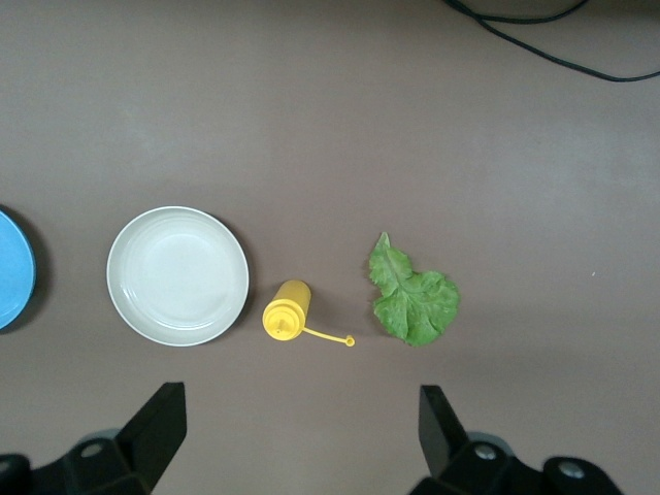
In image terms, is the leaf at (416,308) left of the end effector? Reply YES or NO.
NO.
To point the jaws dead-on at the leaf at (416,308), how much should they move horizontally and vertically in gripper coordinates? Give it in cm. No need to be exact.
Right: 13 centimetres, then down: 7 centimetres.
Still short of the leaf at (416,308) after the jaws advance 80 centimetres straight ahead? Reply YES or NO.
NO.
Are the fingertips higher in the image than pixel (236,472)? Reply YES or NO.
YES.
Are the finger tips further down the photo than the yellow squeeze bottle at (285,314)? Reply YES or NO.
YES.
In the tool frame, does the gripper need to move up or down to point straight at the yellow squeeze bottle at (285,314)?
Down.
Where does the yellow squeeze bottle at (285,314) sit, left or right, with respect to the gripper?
Left.
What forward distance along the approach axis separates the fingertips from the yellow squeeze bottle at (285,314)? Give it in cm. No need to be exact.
26 centimetres.
